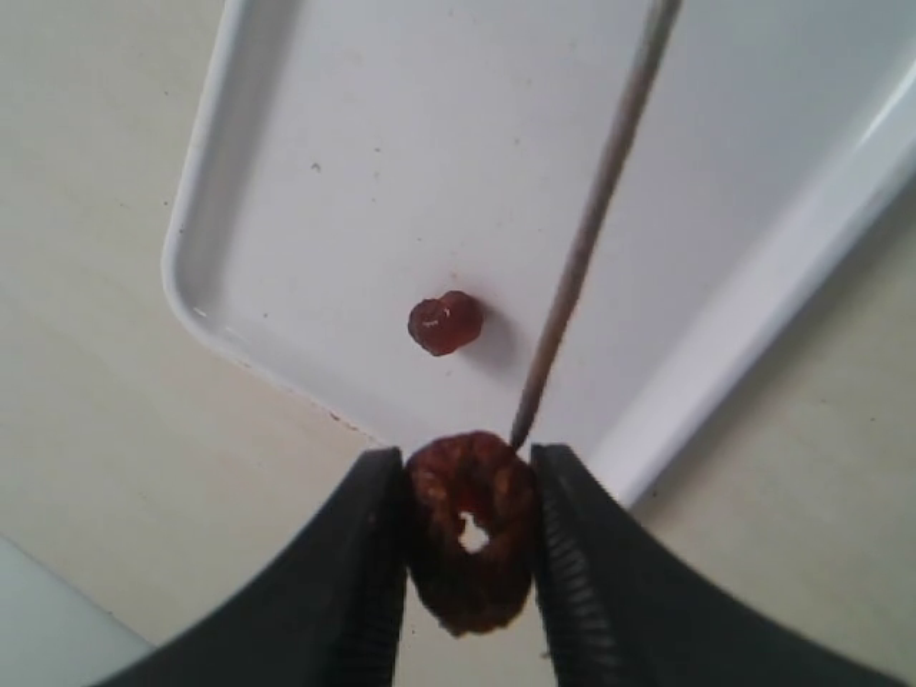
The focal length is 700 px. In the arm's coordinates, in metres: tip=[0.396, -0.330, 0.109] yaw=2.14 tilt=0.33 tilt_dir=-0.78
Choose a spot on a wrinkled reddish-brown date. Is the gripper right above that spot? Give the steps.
Wrinkled reddish-brown date: at (465, 473)
Spot straight below the gripper: (465, 499)
Gap right in the image ≈ 0.001 m
Gap up in the image ≈ 0.010 m
Image right, in the arm's axes = (cos(yaw), sin(yaw)) = (cos(2.14), sin(2.14)) = (-0.539, 0.842)
Image up, in the arm's axes = (-sin(yaw), cos(yaw)) = (-0.842, -0.539)
Move = gap right * image right + gap up * image up = 0.001 * (-0.539, 0.842) + 0.010 * (-0.842, -0.539) = (-0.009, -0.005) m
New position = tip + move = (0.396, -0.330) + (-0.009, -0.005) = (0.387, -0.335) m
Distance to move = sqrt((-0.009)^2 + (-0.005)^2) = 0.010 m
Lined up (within 0.02 m)? 0.010 < 0.02, so yes
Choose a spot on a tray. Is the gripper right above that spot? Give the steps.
Tray: at (392, 153)
Spot straight below the gripper: (465, 499)
Gap right in the image ≈ -0.064 m
Gap up in the image ≈ 0.030 m
Image right, in the arm's axes = (cos(yaw), sin(yaw)) = (cos(2.14), sin(2.14)) = (-0.539, 0.842)
Image up, in the arm's axes = (-sin(yaw), cos(yaw)) = (-0.842, -0.539)
Move = gap right * image right + gap up * image up = -0.064 * (-0.539, 0.842) + 0.030 * (-0.842, -0.539) = (0.009, -0.070) m
New position = tip + move = (0.396, -0.330) + (0.009, -0.070) = (0.405, -0.400) m
Distance to move = sqrt(0.009^2 + (-0.070)^2) = 0.071 m
Lined up (within 0.02 m)? 0.071 >= 0.02, so no
